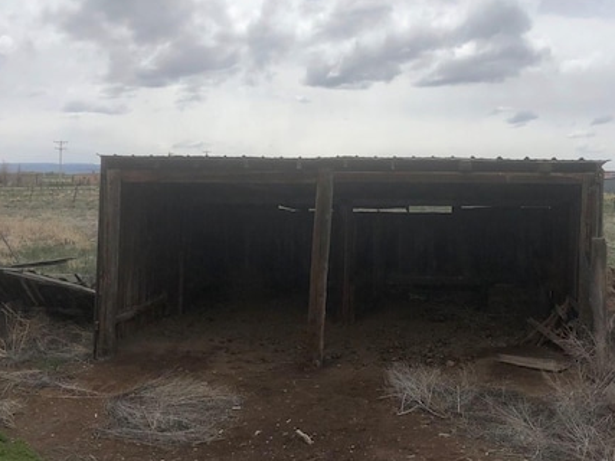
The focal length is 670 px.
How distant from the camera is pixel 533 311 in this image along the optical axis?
37.1ft

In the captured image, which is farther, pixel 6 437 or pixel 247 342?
pixel 247 342

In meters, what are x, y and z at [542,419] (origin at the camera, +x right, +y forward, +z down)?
(2.44, 6.88, 1.97)

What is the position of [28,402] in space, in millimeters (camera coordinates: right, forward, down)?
(-3134, 7974, 1930)

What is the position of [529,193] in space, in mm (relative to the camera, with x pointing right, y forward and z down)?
(3719, 10909, -608)

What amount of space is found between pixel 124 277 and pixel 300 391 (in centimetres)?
353

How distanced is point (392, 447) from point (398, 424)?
619 millimetres

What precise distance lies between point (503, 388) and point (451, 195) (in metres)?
3.90

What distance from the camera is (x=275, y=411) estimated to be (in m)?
7.67

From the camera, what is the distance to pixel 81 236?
76.6ft

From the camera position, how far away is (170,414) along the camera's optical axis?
740 centimetres

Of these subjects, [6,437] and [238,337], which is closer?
[6,437]

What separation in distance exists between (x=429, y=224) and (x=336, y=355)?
143 inches

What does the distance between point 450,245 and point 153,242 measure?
17.3ft

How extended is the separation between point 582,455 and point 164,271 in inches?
304

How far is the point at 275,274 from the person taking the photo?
13.4 meters

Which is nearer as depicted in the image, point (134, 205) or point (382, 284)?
point (134, 205)

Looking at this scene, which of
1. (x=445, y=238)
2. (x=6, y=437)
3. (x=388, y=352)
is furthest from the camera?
(x=445, y=238)

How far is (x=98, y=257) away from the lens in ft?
32.3

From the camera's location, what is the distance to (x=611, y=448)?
5657 millimetres

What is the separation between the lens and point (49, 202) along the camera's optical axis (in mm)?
43741

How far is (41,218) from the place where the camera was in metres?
31.5

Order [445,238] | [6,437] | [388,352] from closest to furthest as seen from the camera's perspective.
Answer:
1. [6,437]
2. [388,352]
3. [445,238]
